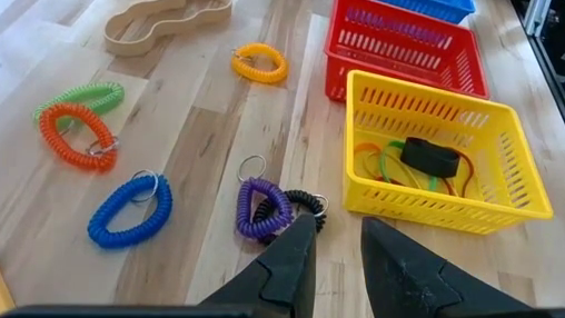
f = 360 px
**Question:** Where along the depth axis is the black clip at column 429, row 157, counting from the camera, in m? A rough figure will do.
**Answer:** Estimated at 0.30 m.

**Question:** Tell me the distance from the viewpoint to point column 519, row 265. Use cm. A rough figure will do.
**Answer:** I'd estimate 28 cm.

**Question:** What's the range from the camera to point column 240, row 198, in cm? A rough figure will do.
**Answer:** About 26 cm from the camera.

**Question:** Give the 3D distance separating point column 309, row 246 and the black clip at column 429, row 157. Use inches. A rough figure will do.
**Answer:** Around 10 in, point to point.

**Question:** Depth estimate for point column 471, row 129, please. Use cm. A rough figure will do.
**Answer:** Looks like 32 cm.

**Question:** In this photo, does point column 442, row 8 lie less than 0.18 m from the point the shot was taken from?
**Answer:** no

